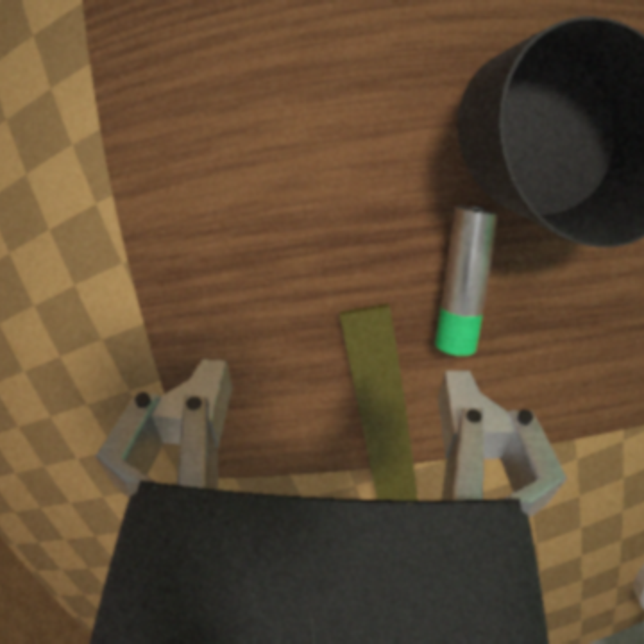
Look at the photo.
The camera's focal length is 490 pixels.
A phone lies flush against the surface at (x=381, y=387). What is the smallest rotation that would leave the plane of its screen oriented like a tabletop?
0 degrees
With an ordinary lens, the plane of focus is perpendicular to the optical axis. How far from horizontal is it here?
21 degrees
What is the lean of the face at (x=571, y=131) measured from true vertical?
90 degrees
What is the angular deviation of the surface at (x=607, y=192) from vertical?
1 degree
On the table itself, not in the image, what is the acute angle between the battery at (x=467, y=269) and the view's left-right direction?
87 degrees
